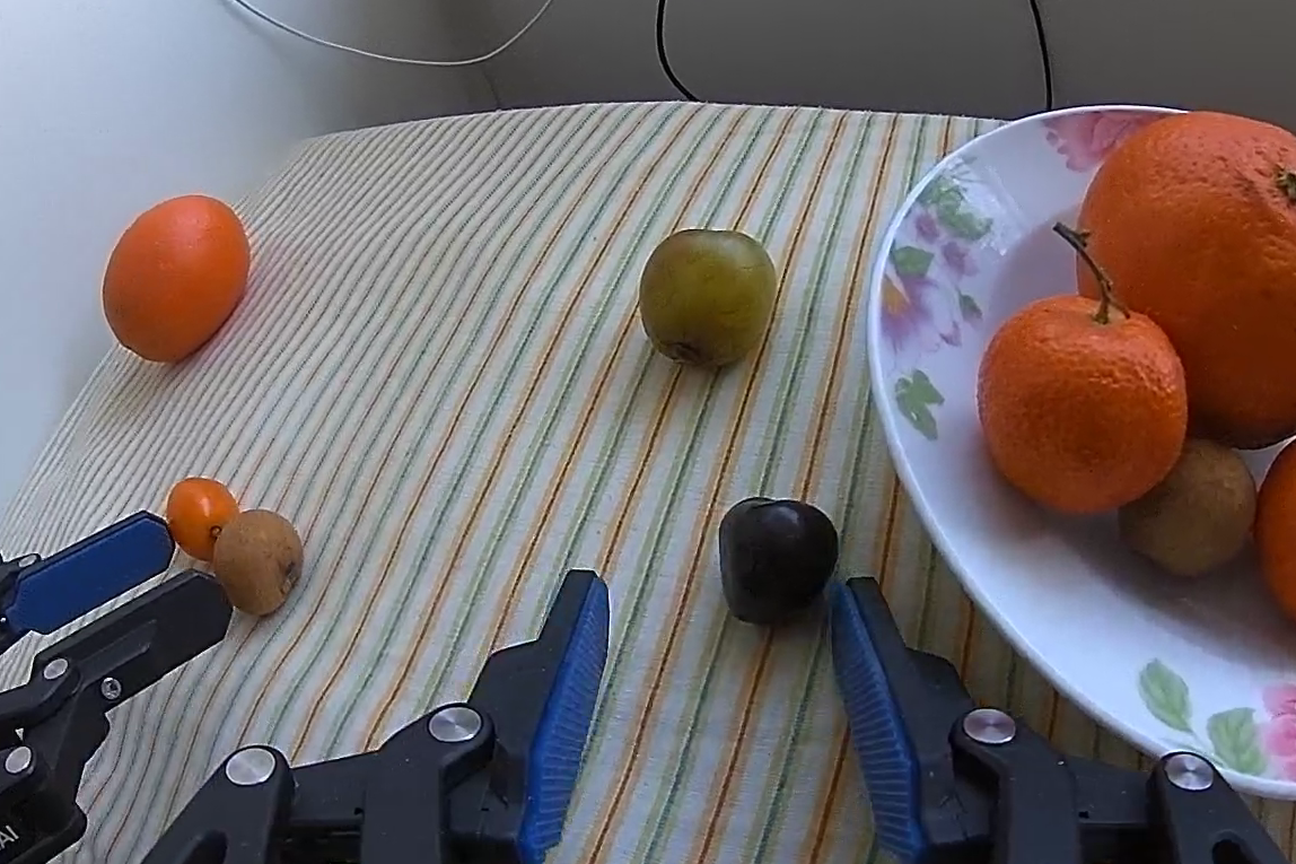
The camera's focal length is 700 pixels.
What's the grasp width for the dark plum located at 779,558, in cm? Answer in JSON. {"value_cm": 2.1}
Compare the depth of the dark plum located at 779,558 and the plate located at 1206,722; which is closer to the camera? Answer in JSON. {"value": "plate"}
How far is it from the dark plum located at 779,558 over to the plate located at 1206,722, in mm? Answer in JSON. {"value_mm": 77}
